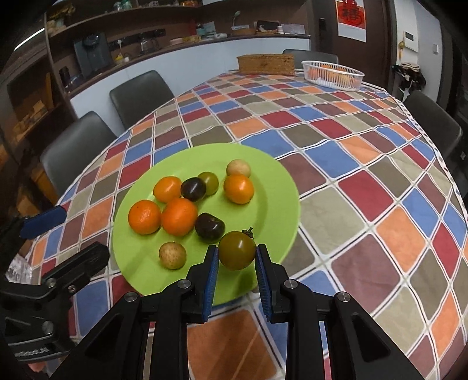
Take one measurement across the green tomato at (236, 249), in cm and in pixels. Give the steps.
Physical size ~ 2.7 cm
Opposite edges: (233, 231), (241, 269)
Apparent size = sqrt((241 - 233)**2 + (269 - 231)**2) = 39 px
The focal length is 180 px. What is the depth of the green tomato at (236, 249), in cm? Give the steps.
Depth = focal length * physical size / apparent size = 180 * 2.7 / 39 = 12.5 cm
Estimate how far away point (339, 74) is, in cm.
45.1
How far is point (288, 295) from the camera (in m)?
0.07
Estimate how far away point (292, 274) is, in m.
0.15
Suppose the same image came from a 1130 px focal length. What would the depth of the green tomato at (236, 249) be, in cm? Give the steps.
Depth = focal length * physical size / apparent size = 1130 * 2.7 / 39 = 78.2 cm
